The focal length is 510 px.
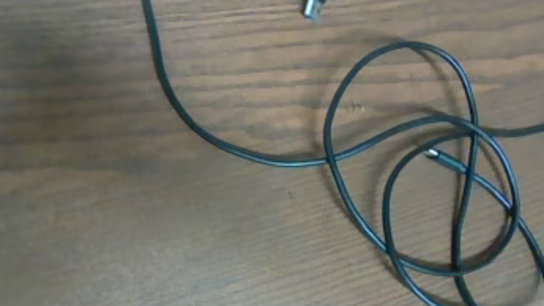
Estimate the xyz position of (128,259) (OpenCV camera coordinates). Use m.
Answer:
(-0.078, 0.058, 0.274)

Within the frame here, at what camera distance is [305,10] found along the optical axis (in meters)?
0.36

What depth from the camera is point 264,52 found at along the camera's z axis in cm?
34.2

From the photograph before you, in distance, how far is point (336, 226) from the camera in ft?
1.05

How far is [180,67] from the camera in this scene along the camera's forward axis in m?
0.32

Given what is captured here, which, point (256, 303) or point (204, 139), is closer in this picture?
point (256, 303)

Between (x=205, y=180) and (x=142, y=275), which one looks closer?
(x=142, y=275)

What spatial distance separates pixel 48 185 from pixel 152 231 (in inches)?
2.42

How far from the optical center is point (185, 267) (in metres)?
0.28

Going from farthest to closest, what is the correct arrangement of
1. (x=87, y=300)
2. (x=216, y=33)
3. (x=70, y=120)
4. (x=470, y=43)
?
1. (x=470, y=43)
2. (x=216, y=33)
3. (x=70, y=120)
4. (x=87, y=300)

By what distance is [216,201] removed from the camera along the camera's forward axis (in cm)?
30.0

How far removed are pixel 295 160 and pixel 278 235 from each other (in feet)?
0.17

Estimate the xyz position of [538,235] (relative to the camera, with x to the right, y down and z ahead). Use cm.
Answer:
(18.7, 5.9, 36.5)

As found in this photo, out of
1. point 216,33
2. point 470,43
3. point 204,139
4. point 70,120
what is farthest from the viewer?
point 470,43

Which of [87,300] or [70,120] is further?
[70,120]

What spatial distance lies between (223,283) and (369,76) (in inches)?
6.93

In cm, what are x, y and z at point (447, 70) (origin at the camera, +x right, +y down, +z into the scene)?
(12.8, -6.0, 38.7)

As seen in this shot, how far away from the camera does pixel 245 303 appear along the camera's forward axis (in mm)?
286

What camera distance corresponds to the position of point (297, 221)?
12.27 inches

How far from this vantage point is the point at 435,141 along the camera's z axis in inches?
14.16

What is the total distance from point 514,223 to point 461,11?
0.17m

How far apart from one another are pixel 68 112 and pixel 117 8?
76mm

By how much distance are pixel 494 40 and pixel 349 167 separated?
175 mm
